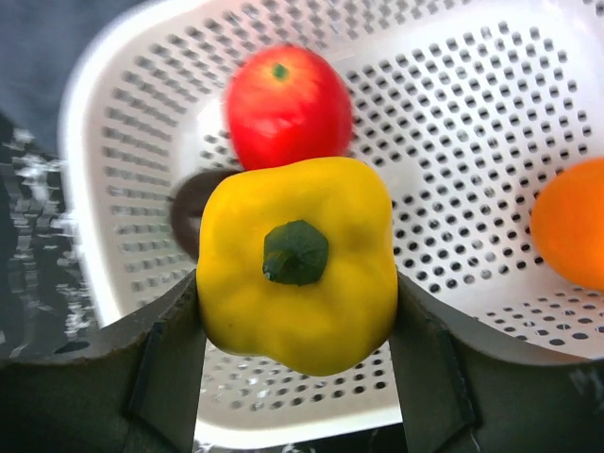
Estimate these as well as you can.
### Report the depth value at the white basket at (x=472, y=142). Use centimetres. No need to be exact. Answer in JSON.
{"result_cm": 25}

### how far away is the white basket at (x=472, y=142) from the yellow pepper at (x=297, y=255)
Use centimetres. No need to be exact. Answer in JSON.
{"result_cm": 20}

### How wide does the hand have to open to take the yellow pepper at (x=297, y=255) (centimetres)? No need to be exact. Answer in JSON.
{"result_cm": 6}

### Depth to the yellow pepper at (x=297, y=255), please. Use centimetres. No need to be exact. Answer in JSON.
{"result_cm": 10}

